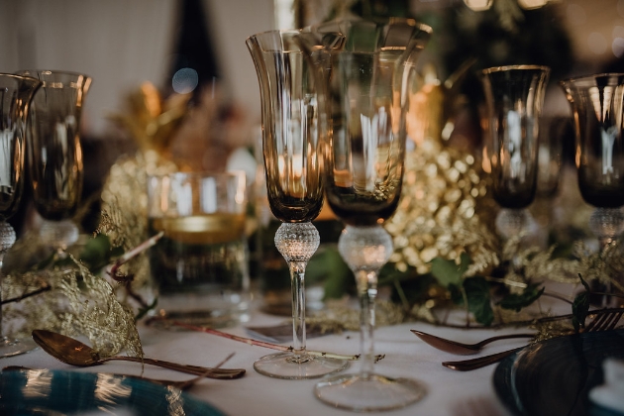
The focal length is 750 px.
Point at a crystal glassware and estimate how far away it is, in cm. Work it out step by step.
Position in the image: (370, 181)
Edges: (362, 410), (373, 24)
Size in the image = √((373 - 362)² + (410 - 24)²) = 386 px
Actual size ≈ 23.8 cm
Depth = focal length × actual size / size in the image = 750 × 23.8 / 386 = 46.2 cm
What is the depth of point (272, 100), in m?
0.504
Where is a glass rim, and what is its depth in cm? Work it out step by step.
Position in the image: (199, 173)
Edges: (148, 175), (245, 173)
Size in the image = √((245 - 148)² + (175 - 173)²) = 97 px
Actual size ≈ 8.4 cm
Depth = focal length × actual size / size in the image = 750 × 8.4 / 97 = 64.9 cm
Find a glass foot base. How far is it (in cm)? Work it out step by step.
Position in the image: (368, 392)
Edges: (314, 391), (425, 393)
Size in the image = √((425 - 314)² + (393 - 391)²) = 111 px
Actual size ≈ 6.4 cm
Depth = focal length × actual size / size in the image = 750 × 6.4 / 111 = 43.2 cm
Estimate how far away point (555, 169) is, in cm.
82.3
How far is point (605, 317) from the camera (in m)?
0.507
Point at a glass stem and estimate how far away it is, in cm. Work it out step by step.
Position in the image: (365, 271)
Edges: (365, 228), (367, 376)
Size in the image = √((367 - 365)² + (376 - 228)²) = 148 px
Actual size ≈ 8.9 cm
Depth = focal length × actual size / size in the image = 750 × 8.9 / 148 = 45.1 cm
